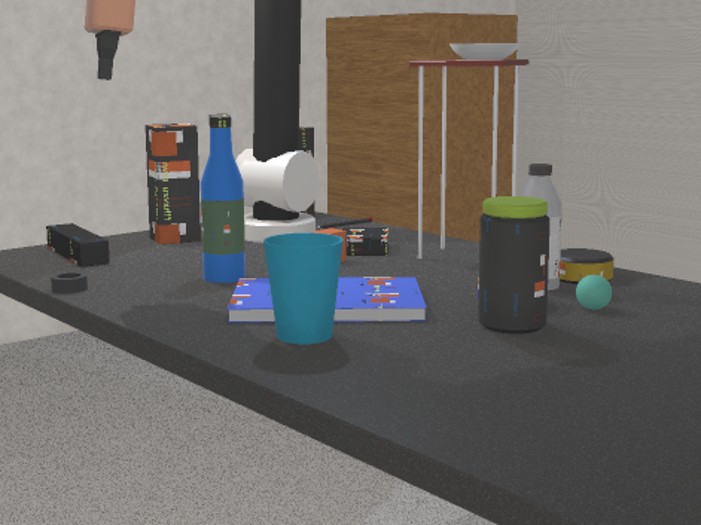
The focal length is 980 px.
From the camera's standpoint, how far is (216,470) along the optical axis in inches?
107.58

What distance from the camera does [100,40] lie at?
1347mm

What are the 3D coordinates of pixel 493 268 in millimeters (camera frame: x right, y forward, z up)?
(160, 1104, -6)

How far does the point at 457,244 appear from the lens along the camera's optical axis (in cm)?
162.5

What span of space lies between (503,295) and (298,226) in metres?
0.60

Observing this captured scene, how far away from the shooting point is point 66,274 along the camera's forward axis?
1.34m

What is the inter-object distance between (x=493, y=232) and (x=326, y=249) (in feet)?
0.63

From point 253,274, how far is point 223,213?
4.57 inches

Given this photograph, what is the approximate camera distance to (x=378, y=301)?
3.920 ft

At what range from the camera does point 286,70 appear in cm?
161.0

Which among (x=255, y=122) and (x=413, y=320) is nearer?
(x=413, y=320)

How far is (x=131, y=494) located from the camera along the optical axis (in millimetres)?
2586

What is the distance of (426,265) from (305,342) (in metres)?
0.43

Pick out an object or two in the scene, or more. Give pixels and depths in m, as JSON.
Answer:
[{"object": "bottle", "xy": [222, 208], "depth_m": 1.341}, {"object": "bowl", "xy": [484, 49], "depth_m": 1.414}, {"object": "book", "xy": [351, 301], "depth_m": 1.195}]

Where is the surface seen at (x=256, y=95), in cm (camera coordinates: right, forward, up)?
(-15.7, 162.9, 27.9)

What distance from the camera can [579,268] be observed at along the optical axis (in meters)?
1.34
